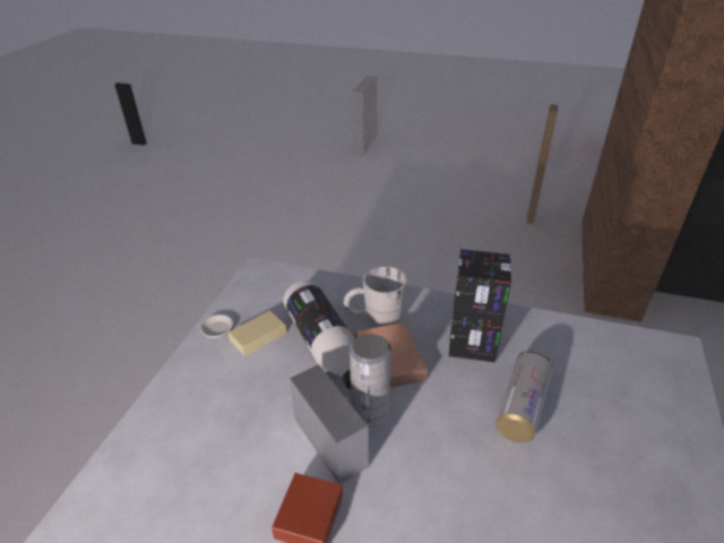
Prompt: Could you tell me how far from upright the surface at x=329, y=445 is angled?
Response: 1 deg

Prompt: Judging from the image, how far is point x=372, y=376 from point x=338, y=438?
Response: 91 millimetres

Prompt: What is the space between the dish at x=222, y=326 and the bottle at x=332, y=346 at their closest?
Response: 90 millimetres

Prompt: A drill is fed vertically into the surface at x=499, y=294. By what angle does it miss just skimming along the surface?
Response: 0 deg

